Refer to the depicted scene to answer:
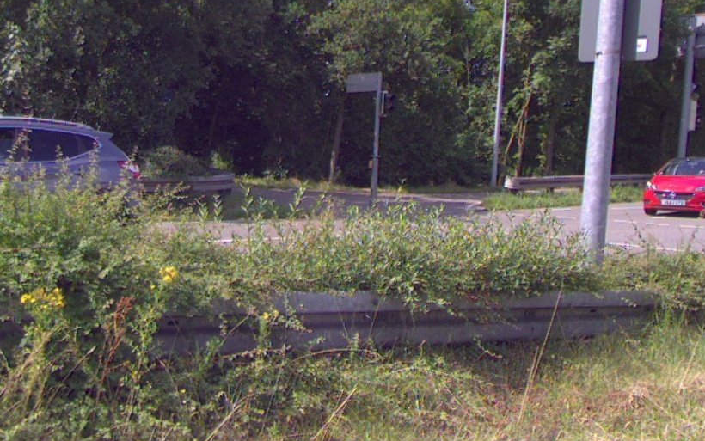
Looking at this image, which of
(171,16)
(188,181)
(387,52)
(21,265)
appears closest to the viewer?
(21,265)

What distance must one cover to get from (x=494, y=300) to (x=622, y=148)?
1902 inches

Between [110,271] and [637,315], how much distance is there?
4.23 metres

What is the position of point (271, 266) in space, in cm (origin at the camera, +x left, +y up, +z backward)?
(42, -23, -435)

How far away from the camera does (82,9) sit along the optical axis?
16.8 meters

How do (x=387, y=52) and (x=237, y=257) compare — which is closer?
(x=237, y=257)

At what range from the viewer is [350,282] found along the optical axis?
478cm

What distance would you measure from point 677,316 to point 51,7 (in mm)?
14346

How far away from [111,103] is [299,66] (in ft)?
52.2

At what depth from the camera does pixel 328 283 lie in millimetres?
4726

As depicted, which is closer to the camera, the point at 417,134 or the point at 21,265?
the point at 21,265

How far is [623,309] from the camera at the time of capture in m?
6.46

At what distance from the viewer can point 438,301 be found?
5.01m

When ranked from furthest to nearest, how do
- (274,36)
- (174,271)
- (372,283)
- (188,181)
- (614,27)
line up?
(274,36) > (188,181) > (614,27) > (372,283) > (174,271)

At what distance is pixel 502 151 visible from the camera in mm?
32567

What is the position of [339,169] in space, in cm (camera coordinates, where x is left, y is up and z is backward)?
(51, 162, -2846)

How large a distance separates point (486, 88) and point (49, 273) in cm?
3150

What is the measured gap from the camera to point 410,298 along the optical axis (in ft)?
16.3

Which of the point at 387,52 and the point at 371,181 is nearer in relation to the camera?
the point at 387,52

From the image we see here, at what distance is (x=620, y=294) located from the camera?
6.42 metres

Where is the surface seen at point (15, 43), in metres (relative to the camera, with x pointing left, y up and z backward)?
(7.07, 3.57, -16.81)

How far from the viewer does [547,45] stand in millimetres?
31197

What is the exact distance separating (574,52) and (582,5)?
1.11 ft
